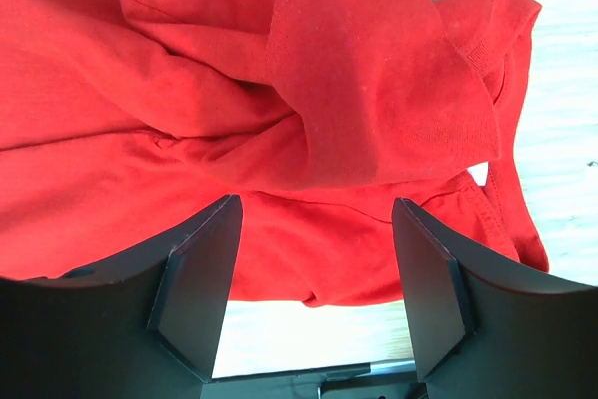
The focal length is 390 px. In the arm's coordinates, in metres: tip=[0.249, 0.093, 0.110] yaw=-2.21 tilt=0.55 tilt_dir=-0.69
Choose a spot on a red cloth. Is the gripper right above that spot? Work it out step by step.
Red cloth: pixel (192, 61)
Where the gripper would land: (313, 181)
Offset right in the picture: about -0.056 m
Offset up in the picture: about 0.049 m
Picture right, in the arm's axes = (cos(yaw), sin(yaw)) = (cos(-2.21), sin(-2.21)) = (-0.597, -0.803)
Picture up, in the arm's axes = (-sin(yaw), cos(yaw)) = (0.803, -0.597)
Move = offset right * picture right + offset up * picture up = -0.056 * (-0.597, -0.803) + 0.049 * (0.803, -0.597) = (0.073, 0.016) m
Target = tip + move = (0.249, 0.093) + (0.073, 0.016) = (0.322, 0.109) m
Distance to move = sqrt(0.073^2 + 0.016^2) = 0.075 m
Lined up (within 0.02 m)? 0.075 >= 0.02, so no
